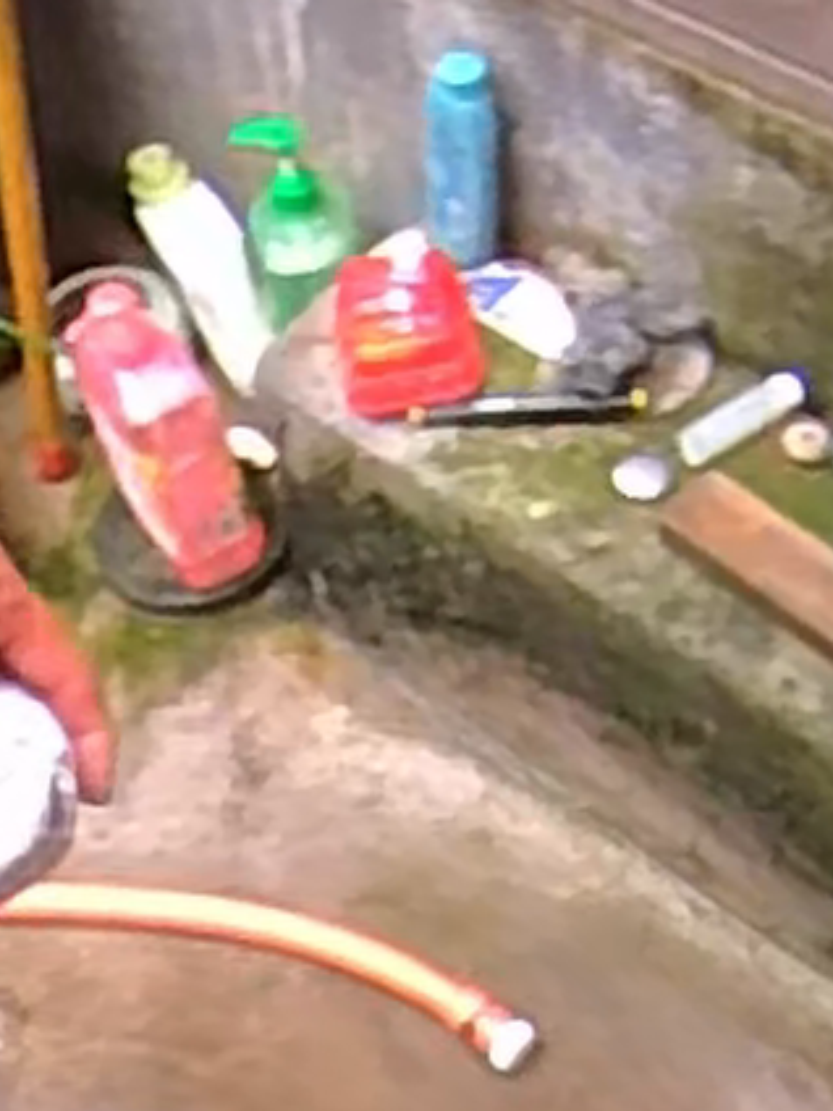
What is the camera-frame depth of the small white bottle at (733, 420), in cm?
141.8
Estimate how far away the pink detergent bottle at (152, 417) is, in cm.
162.9
